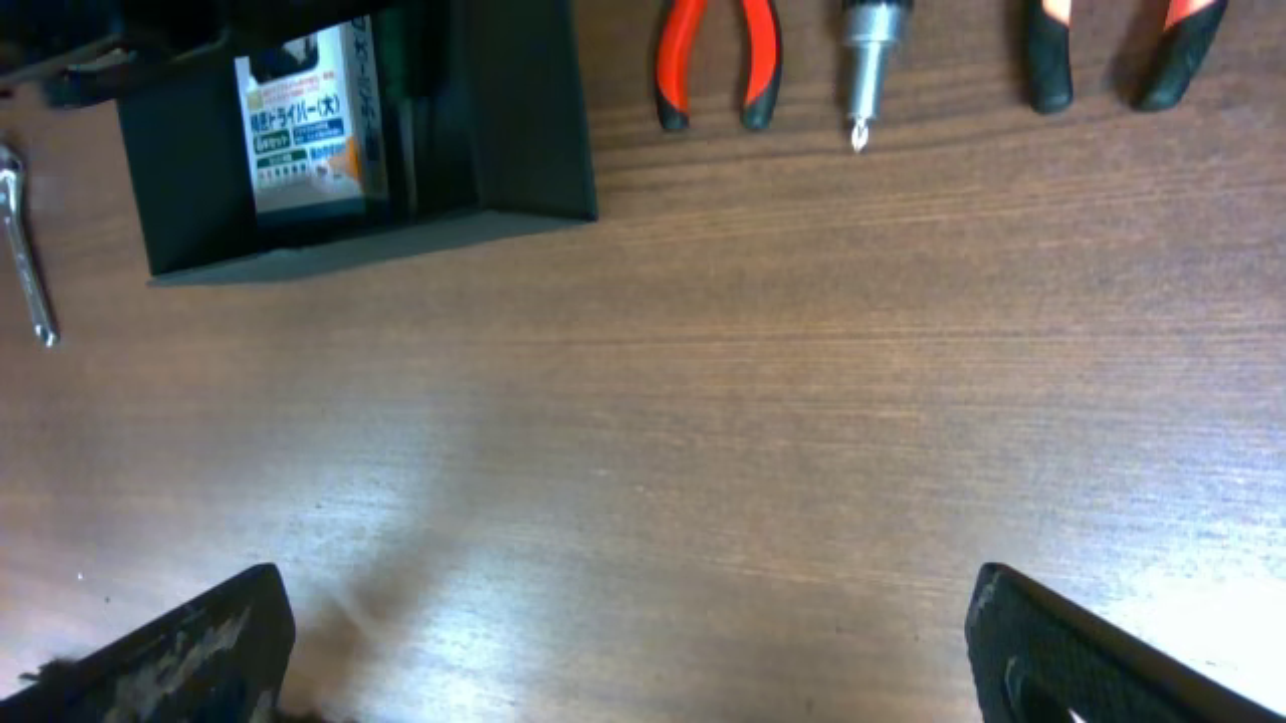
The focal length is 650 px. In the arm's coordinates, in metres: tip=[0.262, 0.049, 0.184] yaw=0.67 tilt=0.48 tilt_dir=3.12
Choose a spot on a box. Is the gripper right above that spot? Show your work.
Box: pixel (503, 169)
Going straight down, the gripper lands at: (811, 388)
Error right in the image ≈ -0.103 m
Error up in the image ≈ 0.084 m
Image right, in the arm's axes = (cos(yaw), sin(yaw)) = (cos(0.67), sin(0.67)) = (0.784, 0.621)
Image up, in the arm's axes = (-sin(yaw), cos(yaw)) = (-0.621, 0.784)
Move = error right * image right + error up * image up = -0.103 * (0.784, 0.621) + 0.084 * (-0.621, 0.784) = (-0.133, 0.002) m
New position = tip + move = (0.262, 0.049) + (-0.133, 0.002) = (0.129, 0.051) m
Distance to move = sqrt((-0.133)^2 + 0.002^2) = 0.133 m
Lined up (within 0.02 m)? 0.133 >= 0.02, so no
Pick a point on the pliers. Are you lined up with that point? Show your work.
Pliers: pixel (676, 53)
Going straight down, the gripper lands at: (811, 388)
Error right in the image ≈ -0.057 m
Error up in the image ≈ 0.137 m
Image right, in the arm's axes = (cos(yaw), sin(yaw)) = (cos(0.67), sin(0.67)) = (0.784, 0.621)
Image up, in the arm's axes = (-sin(yaw), cos(yaw)) = (-0.621, 0.784)
Move = error right * image right + error up * image up = -0.057 * (0.784, 0.621) + 0.137 * (-0.621, 0.784) = (-0.130, 0.072) m
New position = tip + move = (0.262, 0.049) + (-0.130, 0.072) = (0.132, 0.121) m
Distance to move = sqrt((-0.130)^2 + 0.072^2) = 0.149 m
Lined up (within 0.02 m)? 0.149 >= 0.02, so no
